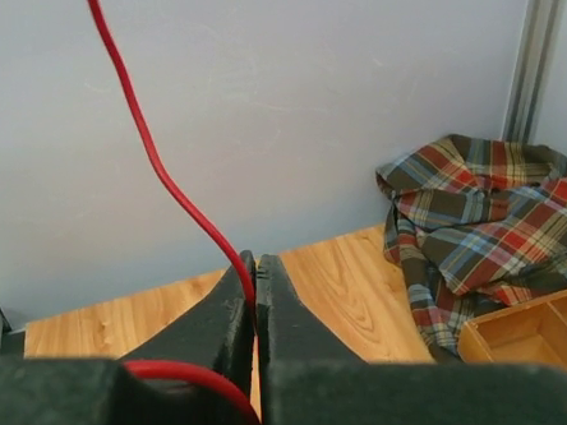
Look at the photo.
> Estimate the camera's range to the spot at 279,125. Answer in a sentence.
Along the camera's viewing axis, the spot at 279,125 is 65.8 centimetres out.
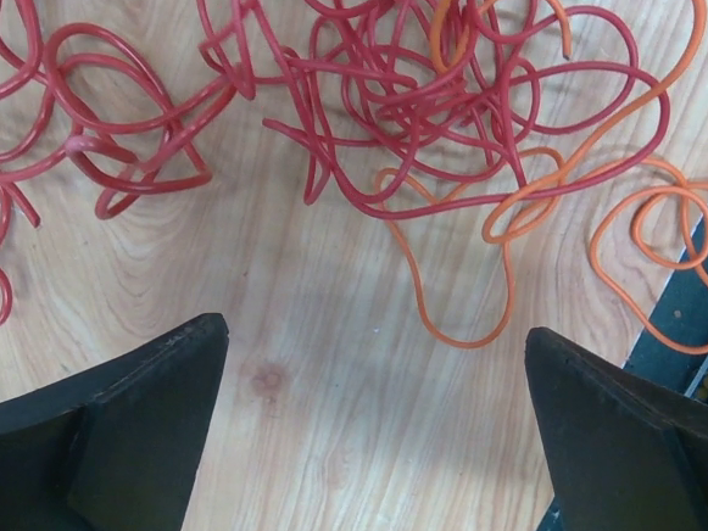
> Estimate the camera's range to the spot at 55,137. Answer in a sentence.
Along the camera's viewing axis, the spot at 55,137 is 16.3 centimetres out.
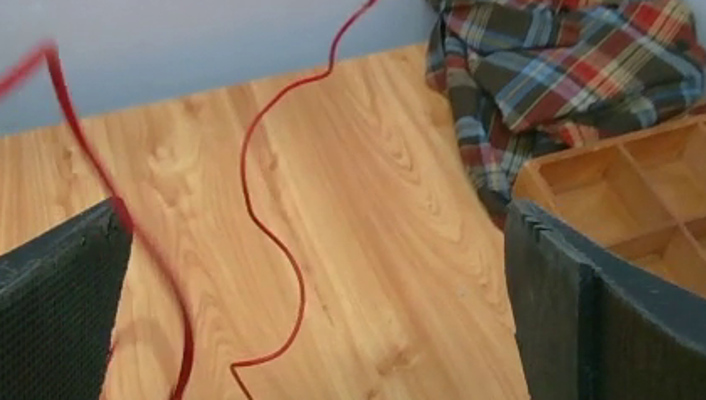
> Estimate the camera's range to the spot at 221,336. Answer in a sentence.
Along the camera's viewing axis, the spot at 221,336 is 54.7 centimetres out.
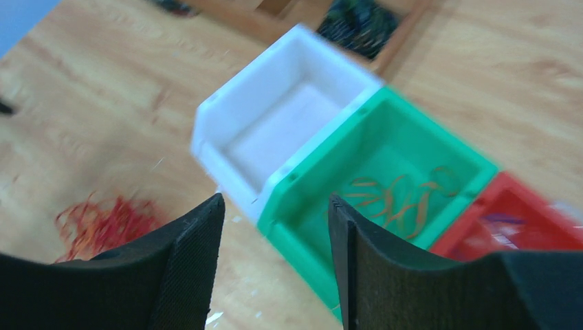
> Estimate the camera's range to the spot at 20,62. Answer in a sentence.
Along the camera's viewing axis, the spot at 20,62 is 48.5 centimetres out.
